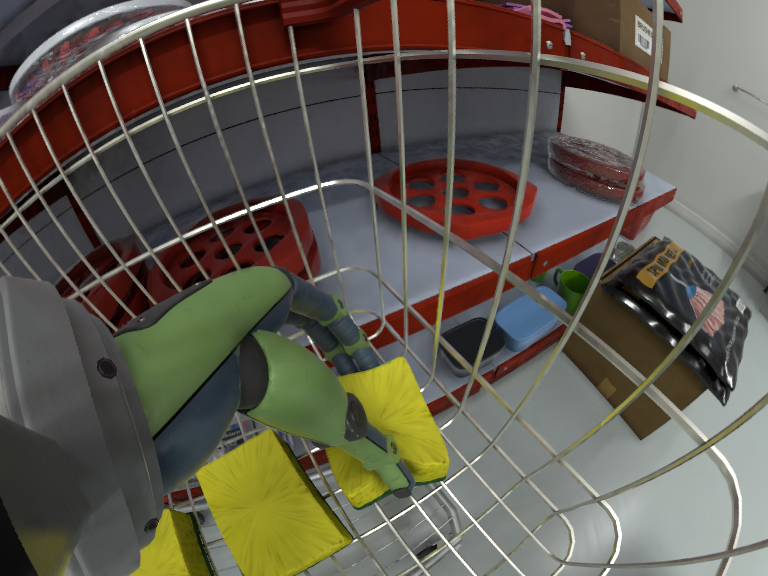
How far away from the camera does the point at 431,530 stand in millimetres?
467

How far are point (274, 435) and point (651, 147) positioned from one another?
256.2cm

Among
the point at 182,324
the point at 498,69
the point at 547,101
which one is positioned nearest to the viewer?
the point at 182,324

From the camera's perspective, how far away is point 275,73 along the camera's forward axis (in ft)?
1.85

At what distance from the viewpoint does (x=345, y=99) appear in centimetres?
68.2

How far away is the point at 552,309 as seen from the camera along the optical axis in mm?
96

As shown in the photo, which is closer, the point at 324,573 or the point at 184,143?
the point at 324,573

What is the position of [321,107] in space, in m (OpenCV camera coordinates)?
(-0.166, -0.479, 0.671)

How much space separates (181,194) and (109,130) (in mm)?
656

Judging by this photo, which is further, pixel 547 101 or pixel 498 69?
pixel 547 101

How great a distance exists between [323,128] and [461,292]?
2.012ft

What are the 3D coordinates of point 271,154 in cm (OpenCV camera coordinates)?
(-7.1, -8.5, 16.5)

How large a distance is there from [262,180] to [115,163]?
433mm

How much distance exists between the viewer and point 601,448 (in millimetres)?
523

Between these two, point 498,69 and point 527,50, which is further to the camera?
point 498,69

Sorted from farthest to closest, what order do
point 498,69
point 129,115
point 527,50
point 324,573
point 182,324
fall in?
point 498,69
point 324,573
point 527,50
point 129,115
point 182,324

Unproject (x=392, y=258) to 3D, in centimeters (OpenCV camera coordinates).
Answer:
(1.2, -4.3, 42.5)

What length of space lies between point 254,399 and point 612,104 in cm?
206.6

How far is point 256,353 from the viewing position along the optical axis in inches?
2.93

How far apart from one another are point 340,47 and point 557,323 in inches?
30.43

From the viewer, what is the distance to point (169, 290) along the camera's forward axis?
0.957 ft

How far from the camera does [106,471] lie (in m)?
0.02

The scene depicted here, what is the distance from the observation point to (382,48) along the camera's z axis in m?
0.16
